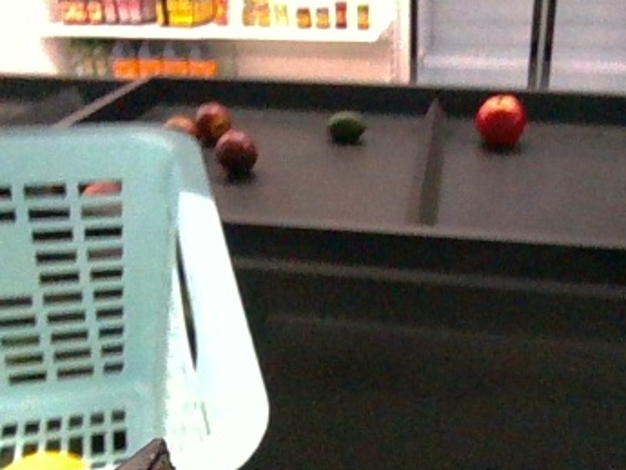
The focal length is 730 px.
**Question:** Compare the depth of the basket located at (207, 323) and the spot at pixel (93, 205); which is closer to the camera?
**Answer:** The basket located at (207, 323) is closest.

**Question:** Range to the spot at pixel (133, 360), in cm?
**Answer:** It's roughly 50.5 centimeters from the lens.

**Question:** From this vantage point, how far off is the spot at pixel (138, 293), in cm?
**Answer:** Roughly 48.3 centimeters from the viewpoint.

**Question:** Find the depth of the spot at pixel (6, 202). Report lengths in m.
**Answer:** The camera is 0.452 meters from the spot at pixel (6, 202).

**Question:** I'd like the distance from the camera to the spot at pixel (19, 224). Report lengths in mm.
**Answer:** The camera is 459 millimeters from the spot at pixel (19, 224).

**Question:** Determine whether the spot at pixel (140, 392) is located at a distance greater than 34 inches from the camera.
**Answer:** no

